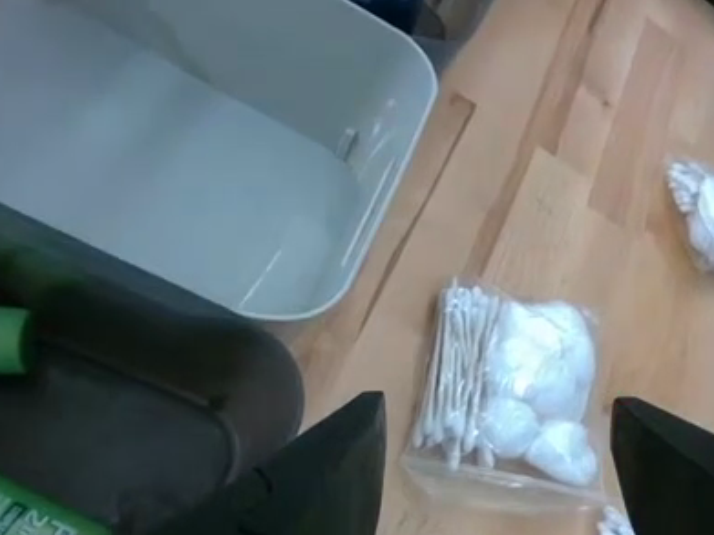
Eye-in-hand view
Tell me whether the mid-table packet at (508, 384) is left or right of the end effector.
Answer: right
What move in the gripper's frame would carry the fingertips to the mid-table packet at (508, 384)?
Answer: 0.7 inches right, 2.6 inches down, 5.8 inches forward
